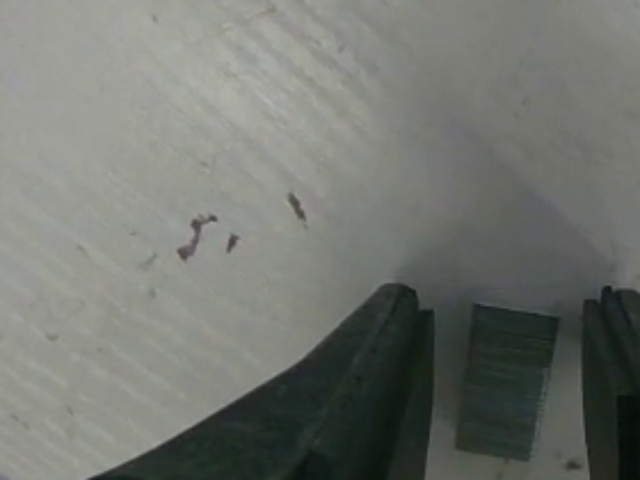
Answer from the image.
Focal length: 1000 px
Q: Let me know the depth of point (499, 142).
(1) 26.4cm
(2) 14.1cm
A: 2
Q: How far off is point (485, 348) from point (421, 257)? I need it in cm.
A: 1.7cm
Q: Distance of point (376, 286) from the lens?
(1) 58.4cm
(2) 15.3cm
(3) 29.9cm
(4) 7.8cm
A: 2
Q: How distant is point (499, 142) from point (401, 67)? I need it in cm.
A: 1.8cm
Q: i need the depth for point (485, 348)
(1) 15.2cm
(2) 9.5cm
(3) 24.3cm
A: 1
